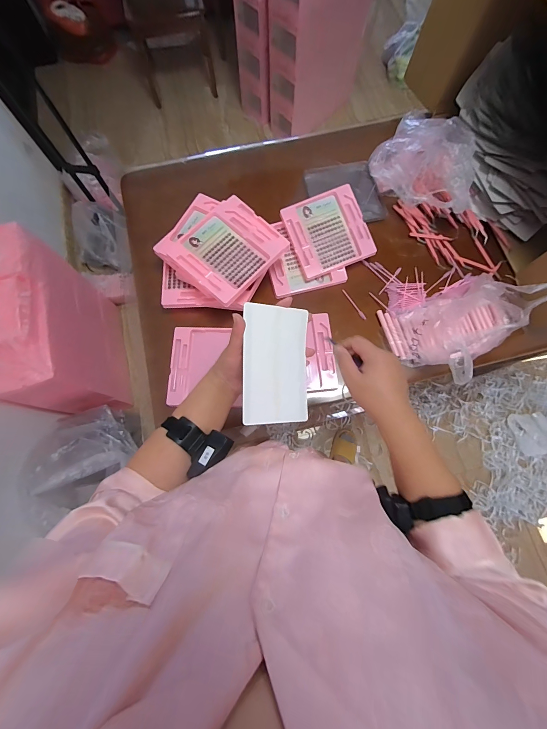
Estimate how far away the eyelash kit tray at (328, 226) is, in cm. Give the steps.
Edges: (292, 245), (363, 217)
True span ≈ 19.3 cm
Apparent span = √((363 - 292)² + (245 - 217)²) = 76 px
Focal length ≈ 300 px
Depth = focal length · true span / apparent span = 300 · 19.3 / 76 = 76.2 cm
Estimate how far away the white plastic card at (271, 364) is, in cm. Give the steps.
Edges: (274, 305), (274, 424)
True span ≈ 17.8 cm
Apparent span = 424 - 305 = 119 px
Depth = focal length · true span / apparent span = 300 · 17.8 / 119 = 44.9 cm
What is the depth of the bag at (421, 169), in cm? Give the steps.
Edges: (367, 163), (474, 163)
True span ≈ 26.9 cm
Apparent span = 474 - 367 = 107 px
Depth = focal length · true span / apparent span = 300 · 26.9 / 107 = 75.4 cm
